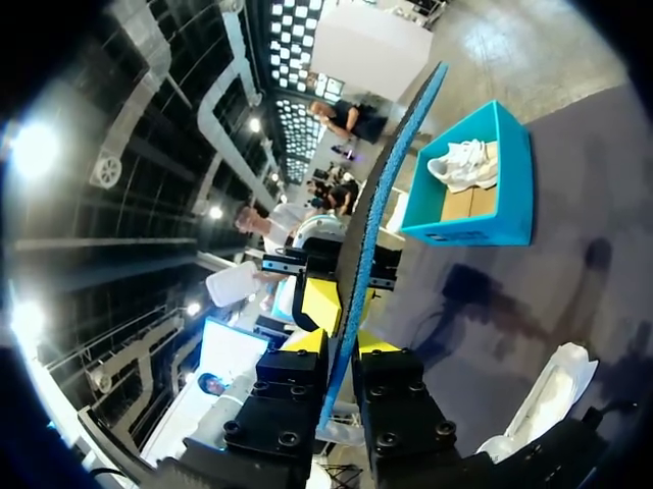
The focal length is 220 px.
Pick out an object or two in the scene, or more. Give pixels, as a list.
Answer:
- insole [383,193]

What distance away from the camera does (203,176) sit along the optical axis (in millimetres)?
4786

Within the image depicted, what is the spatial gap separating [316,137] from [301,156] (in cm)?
95.5

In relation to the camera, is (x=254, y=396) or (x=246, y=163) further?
(x=246, y=163)

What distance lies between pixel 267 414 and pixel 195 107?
5748mm

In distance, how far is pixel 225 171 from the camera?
565.4 cm

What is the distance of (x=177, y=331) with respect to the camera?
4803mm

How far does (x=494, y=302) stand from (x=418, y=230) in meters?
0.275

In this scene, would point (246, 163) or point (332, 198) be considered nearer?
point (332, 198)

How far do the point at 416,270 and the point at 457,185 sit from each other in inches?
12.69

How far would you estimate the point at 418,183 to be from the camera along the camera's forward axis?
63.7 cm

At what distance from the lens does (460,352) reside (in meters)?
0.401

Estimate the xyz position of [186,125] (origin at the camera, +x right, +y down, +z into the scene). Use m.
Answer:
(-3.544, -2.859, 3.333)

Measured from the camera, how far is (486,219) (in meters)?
0.305

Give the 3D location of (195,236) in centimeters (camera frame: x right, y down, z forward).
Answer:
(-427.7, -40.0, 526.5)

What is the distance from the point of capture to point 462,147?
0.449 m

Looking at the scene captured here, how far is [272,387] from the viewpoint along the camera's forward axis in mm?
69

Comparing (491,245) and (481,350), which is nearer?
(481,350)
